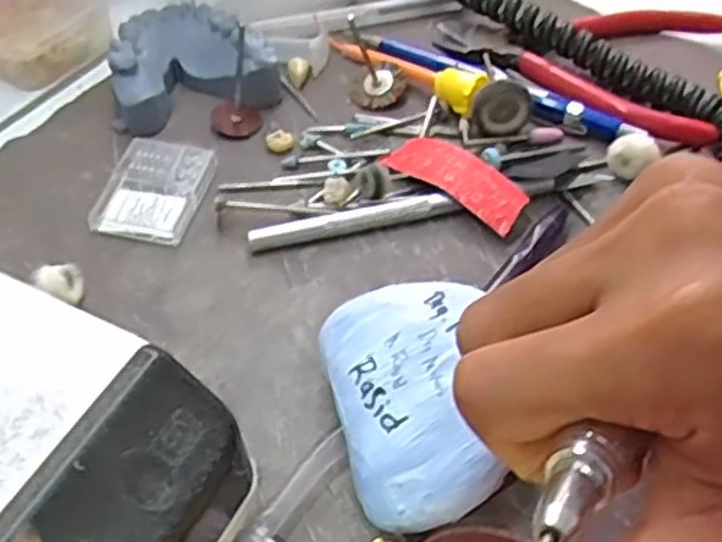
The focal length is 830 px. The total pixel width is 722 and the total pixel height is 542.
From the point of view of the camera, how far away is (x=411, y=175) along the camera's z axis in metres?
0.315

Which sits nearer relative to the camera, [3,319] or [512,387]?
[512,387]

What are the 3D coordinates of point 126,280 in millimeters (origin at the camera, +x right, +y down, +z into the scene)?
(-81, 3, 290)

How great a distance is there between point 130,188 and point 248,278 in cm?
6.2

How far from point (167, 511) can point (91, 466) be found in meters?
0.020

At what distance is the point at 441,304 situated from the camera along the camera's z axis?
0.240 m

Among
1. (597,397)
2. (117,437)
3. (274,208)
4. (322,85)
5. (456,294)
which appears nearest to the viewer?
(597,397)

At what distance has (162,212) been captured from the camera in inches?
11.99

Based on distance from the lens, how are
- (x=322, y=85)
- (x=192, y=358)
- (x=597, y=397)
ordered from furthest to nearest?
(x=322, y=85) > (x=192, y=358) > (x=597, y=397)

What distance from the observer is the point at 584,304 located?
16.7cm

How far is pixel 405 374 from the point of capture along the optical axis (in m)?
0.229

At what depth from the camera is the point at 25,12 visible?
372 mm

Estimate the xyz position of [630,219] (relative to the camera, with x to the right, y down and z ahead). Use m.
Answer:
(0.054, -0.010, 0.166)

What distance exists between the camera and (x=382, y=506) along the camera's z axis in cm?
22.5

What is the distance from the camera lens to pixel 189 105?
0.350m

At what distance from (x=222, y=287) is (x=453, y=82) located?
0.129 meters

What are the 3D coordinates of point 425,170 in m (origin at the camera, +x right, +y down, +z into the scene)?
(0.024, -0.038, 0.313)

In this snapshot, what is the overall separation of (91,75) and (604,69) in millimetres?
221

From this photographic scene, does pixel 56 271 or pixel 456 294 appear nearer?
pixel 456 294

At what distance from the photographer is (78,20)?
36.8 centimetres

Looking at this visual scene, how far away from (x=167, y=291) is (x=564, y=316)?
0.160 meters

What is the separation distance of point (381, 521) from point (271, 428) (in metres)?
0.047
